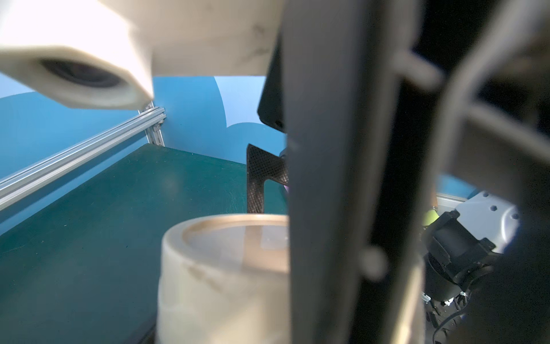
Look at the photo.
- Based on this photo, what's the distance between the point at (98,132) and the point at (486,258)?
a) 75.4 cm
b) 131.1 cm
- a) 75.4 cm
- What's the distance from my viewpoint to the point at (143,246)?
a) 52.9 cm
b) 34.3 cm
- b) 34.3 cm
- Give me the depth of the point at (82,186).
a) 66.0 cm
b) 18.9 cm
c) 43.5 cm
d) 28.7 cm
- c) 43.5 cm
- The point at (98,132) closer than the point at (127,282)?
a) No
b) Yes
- a) No
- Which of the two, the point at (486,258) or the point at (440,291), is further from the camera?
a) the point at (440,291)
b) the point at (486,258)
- a) the point at (440,291)
